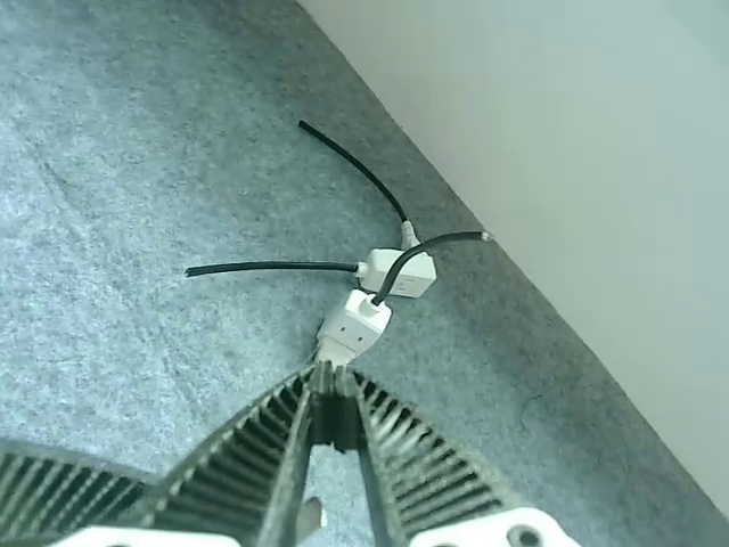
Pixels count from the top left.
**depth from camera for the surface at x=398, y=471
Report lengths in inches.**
Around 3.5 in.

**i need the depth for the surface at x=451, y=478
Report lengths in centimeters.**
Around 8.7 cm.

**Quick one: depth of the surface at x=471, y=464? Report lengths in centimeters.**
Around 9.0 cm.

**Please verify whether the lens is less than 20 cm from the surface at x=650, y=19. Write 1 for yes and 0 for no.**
0

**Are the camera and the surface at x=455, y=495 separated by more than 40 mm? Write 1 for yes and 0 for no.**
1

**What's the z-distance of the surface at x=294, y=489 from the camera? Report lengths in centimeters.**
Around 9.5 cm.

